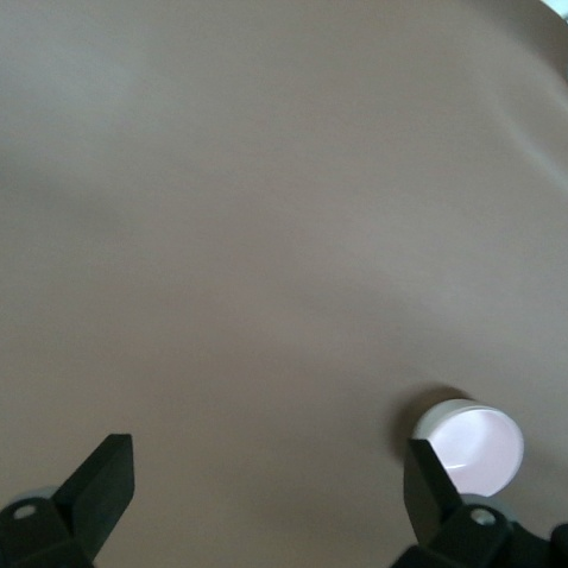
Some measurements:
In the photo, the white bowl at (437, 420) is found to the right of the gripper.
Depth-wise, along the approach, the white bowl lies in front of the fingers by 14 in.
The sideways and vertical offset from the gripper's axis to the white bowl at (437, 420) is 7 in to the right and 5 in down.
